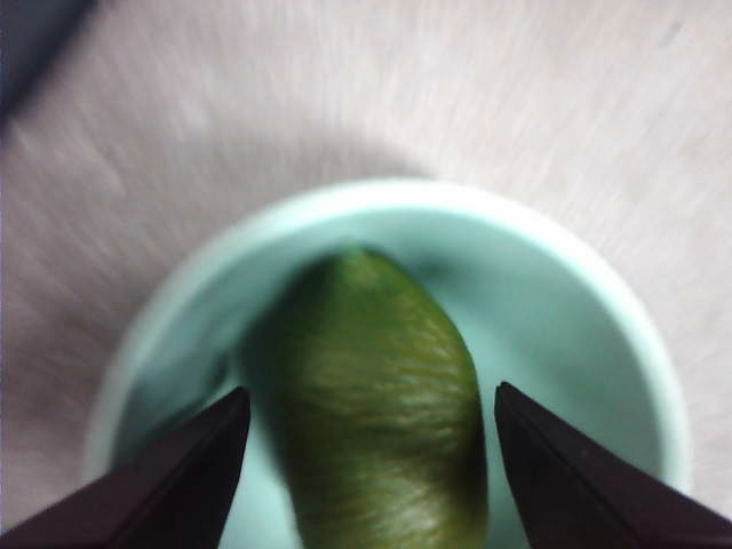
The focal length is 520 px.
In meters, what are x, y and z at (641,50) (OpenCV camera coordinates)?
(0.087, -0.074, 0.171)

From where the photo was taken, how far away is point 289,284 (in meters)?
0.126

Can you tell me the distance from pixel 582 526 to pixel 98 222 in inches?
5.57

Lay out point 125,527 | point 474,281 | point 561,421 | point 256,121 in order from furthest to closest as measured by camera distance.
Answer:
1. point 256,121
2. point 474,281
3. point 561,421
4. point 125,527

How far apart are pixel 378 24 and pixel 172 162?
0.075 meters

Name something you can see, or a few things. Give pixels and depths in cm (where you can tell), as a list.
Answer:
- bowl (618,297)
- avocado (378,400): 10.5 cm

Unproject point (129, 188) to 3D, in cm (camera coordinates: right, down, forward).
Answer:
(-7.1, -2.5, 15.1)

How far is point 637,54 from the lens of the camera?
0.171 meters

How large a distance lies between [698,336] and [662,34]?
0.330 ft

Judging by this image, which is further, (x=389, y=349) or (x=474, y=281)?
(x=474, y=281)

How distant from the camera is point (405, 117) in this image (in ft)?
0.528

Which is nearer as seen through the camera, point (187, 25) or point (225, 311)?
point (225, 311)

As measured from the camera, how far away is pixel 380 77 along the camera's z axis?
0.160 meters

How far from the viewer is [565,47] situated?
168mm

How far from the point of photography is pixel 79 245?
0.149 metres

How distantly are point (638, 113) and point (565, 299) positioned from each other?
91mm

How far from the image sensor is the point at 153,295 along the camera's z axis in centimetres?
15.1

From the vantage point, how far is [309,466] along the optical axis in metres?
0.108
